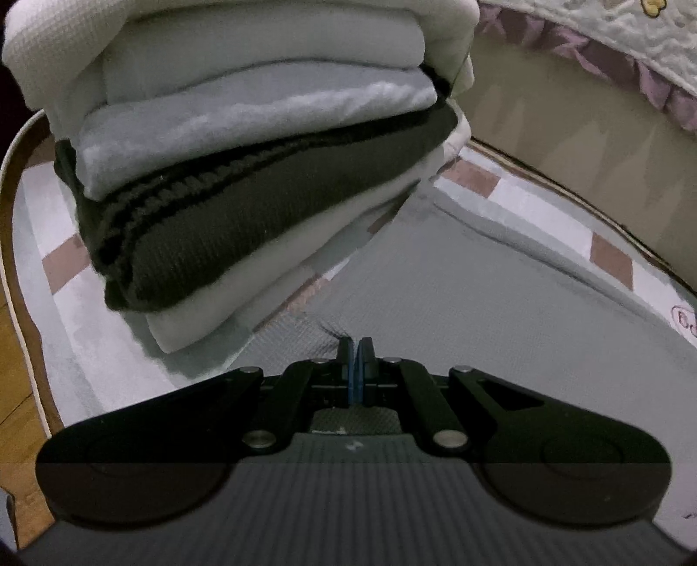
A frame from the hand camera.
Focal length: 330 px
Query: How far off is the rug located at (479, 183) from whoever took this picture? (in millimeters) Just the number.
Result: 350
Query: Less than 400 mm from the camera: is that where the grey garment located at (458, 279) is? Answer yes or no.
Result: yes
Query: Is the surface at (414, 274) in front of the surface at (539, 127), as seen from the camera? Answer yes or no.
Result: yes
Query: what depth is the surface at (509, 251) at
(in millimeters) Just the number.
Result: 278
